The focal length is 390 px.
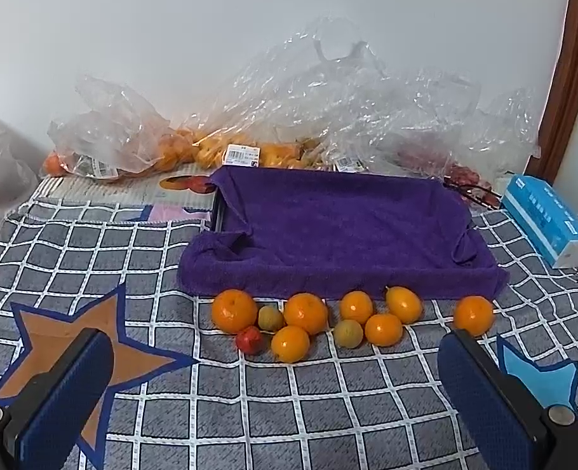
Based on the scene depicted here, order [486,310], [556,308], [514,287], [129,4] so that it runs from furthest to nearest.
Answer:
[129,4] > [514,287] > [556,308] > [486,310]

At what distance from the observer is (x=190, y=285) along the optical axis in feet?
1.220

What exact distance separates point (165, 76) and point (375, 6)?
0.364m

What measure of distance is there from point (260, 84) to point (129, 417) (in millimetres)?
467

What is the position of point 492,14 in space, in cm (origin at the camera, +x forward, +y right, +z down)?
(56.2, 37.7, -39.6)

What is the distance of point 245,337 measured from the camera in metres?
0.323

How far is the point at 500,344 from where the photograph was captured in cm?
36.0

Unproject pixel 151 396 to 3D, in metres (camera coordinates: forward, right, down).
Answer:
(0.278, -0.108, 0.129)

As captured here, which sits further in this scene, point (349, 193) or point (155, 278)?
point (349, 193)

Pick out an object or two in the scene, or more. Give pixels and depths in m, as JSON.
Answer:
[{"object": "blue tissue pack", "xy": [545, 228], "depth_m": 0.473}, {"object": "purple towel", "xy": [345, 225], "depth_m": 0.497}]

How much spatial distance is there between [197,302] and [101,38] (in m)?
0.462

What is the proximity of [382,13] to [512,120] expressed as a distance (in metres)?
0.293

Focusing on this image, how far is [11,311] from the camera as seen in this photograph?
313 mm

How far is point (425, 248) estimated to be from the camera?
47.5 cm

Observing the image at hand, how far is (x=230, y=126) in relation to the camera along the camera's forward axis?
57.3 cm

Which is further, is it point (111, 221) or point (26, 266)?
point (111, 221)

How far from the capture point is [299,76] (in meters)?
0.551

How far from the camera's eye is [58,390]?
2.86 inches
